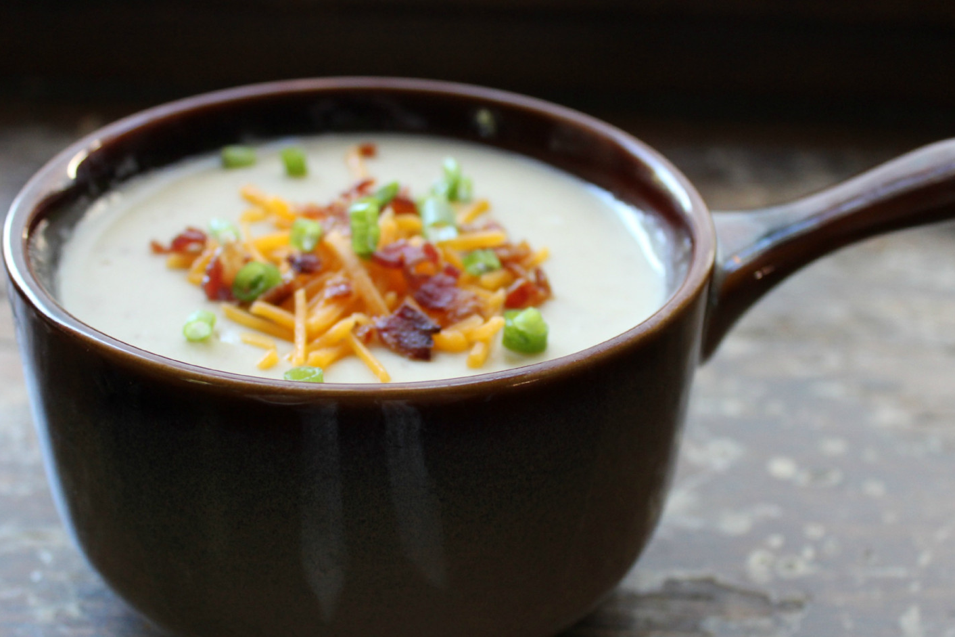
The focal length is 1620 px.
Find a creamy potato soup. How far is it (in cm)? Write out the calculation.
Location: (247, 211)
Edge pixels: (61, 259), (659, 259)
Span in the image = 659 - 61 = 598 px
Real span ≈ 11.4 cm
Depth = focal length * real span / span in the image = 1620 * 11.4 / 598 = 30.9 cm
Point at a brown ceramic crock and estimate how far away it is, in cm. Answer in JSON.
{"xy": [429, 457], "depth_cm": 24.6}
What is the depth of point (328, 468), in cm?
24.5
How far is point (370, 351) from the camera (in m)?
0.28
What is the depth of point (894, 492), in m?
0.36
